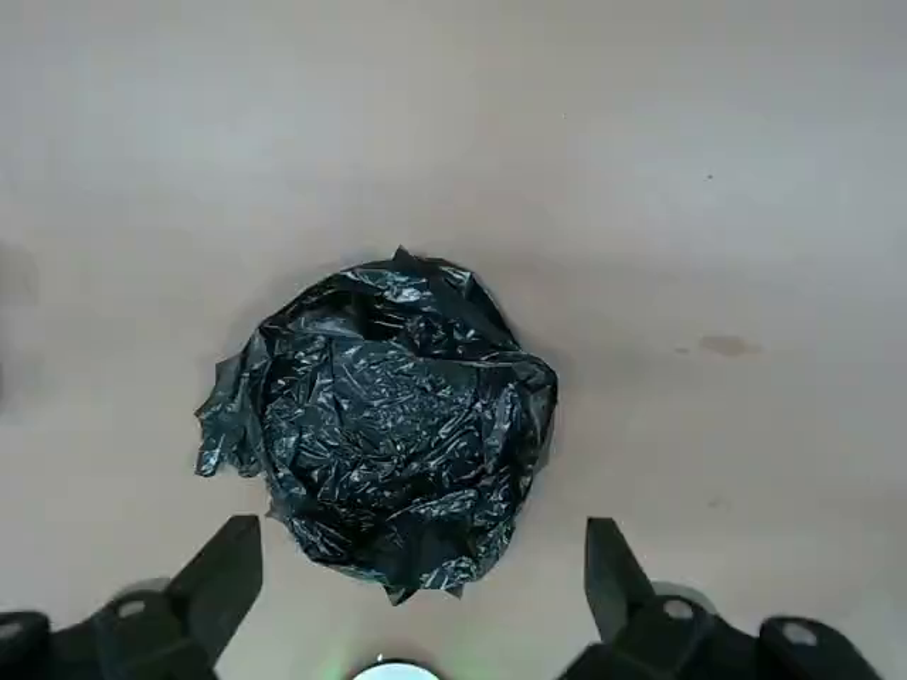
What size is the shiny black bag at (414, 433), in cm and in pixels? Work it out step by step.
True size ≈ 34.0 cm
Edge pixels: (264, 320), (518, 511)
Size in pixels = √((518 − 264)² + (511 − 320)²) = 318 px
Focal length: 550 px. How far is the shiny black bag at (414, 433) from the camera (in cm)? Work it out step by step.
Distance from the camera = focal length × true size / size in pixels = 550 × 34.0 / 318 = 58.8 cm
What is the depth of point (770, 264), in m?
0.616
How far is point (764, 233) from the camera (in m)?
0.605
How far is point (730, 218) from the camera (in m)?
0.598
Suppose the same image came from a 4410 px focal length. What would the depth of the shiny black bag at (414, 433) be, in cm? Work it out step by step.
Distance from the camera = focal length × true size / size in pixels = 4410 × 34.0 / 318 = 471.5 cm
